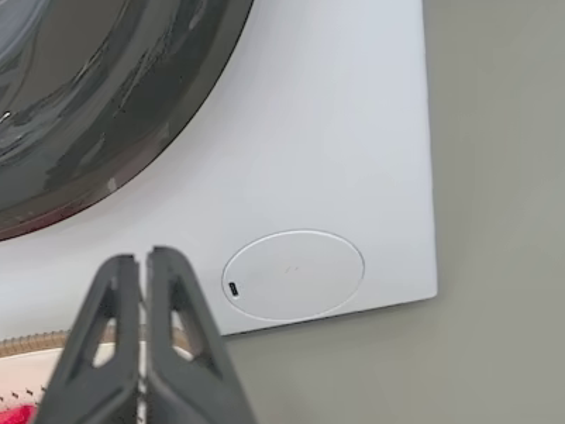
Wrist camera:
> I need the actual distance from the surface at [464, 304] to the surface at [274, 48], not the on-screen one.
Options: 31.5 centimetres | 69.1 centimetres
31.5 centimetres
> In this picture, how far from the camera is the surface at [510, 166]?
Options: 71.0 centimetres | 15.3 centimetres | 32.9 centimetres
71.0 centimetres
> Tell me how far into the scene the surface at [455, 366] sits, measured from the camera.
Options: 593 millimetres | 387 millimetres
593 millimetres
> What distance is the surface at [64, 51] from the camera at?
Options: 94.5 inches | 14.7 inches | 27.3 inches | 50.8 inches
14.7 inches
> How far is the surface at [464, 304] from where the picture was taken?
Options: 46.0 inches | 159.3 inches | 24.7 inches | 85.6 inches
24.7 inches
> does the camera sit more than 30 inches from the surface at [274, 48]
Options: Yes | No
No
